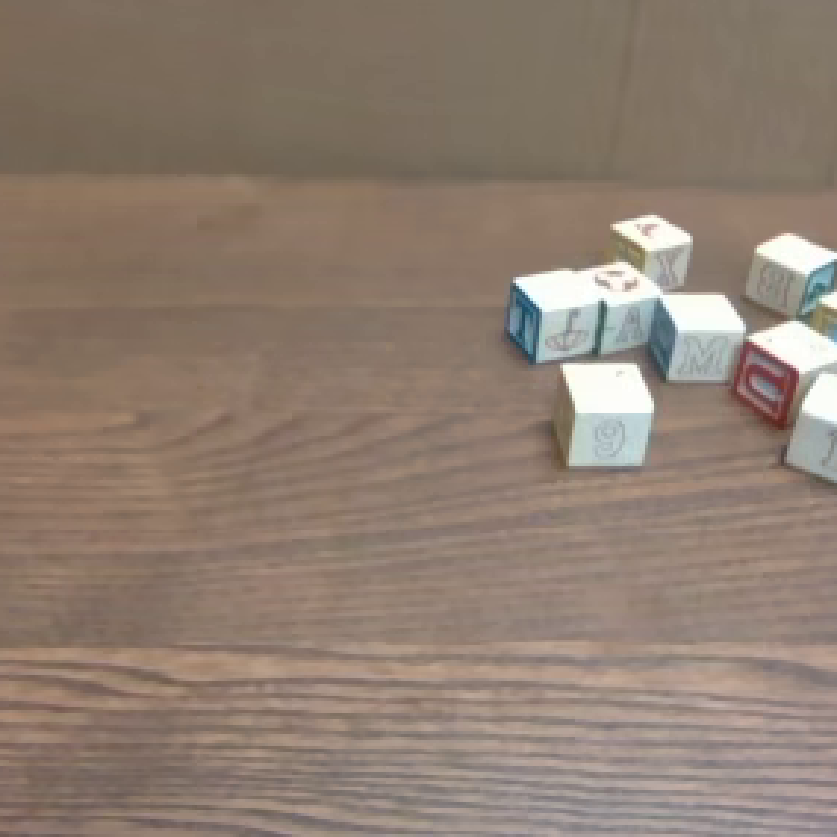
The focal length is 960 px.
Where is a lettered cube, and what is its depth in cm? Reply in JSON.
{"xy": [788, 355], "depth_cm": 38.8}
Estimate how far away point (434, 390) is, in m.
0.417
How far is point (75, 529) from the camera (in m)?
0.339
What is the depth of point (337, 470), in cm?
36.9
